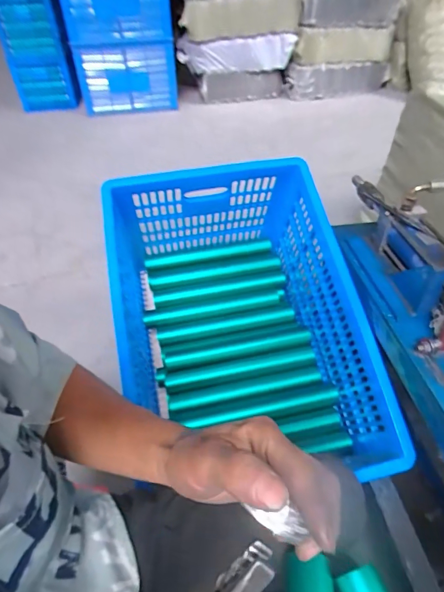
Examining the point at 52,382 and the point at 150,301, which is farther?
the point at 150,301

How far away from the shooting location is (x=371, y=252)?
770 millimetres

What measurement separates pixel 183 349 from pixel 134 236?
306 mm

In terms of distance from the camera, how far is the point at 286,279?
1030mm

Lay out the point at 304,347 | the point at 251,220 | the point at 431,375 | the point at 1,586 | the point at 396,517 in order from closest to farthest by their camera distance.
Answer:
the point at 1,586
the point at 431,375
the point at 396,517
the point at 304,347
the point at 251,220

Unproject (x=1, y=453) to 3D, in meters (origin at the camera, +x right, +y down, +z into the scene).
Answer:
(-0.176, 0.126, 0.298)

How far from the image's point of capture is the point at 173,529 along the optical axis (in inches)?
17.21

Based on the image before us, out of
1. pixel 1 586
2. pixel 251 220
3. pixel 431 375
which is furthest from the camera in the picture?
pixel 251 220

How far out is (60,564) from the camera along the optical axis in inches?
13.89

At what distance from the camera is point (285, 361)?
909 mm

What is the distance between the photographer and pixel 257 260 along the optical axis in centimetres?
107.0

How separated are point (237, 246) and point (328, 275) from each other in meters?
0.38

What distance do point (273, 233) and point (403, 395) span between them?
20.72 inches

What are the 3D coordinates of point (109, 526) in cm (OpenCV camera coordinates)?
(-13.0, 26.6, 43.1)

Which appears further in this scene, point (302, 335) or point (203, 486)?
point (302, 335)

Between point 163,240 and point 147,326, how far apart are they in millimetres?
240

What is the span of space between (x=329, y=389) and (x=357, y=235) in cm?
34.7

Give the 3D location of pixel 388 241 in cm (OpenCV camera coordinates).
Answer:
(32.2, -10.5, 72.1)

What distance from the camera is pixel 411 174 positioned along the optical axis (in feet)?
3.84

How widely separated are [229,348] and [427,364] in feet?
1.52

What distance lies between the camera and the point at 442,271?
0.55 metres

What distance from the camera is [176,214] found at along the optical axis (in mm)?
937
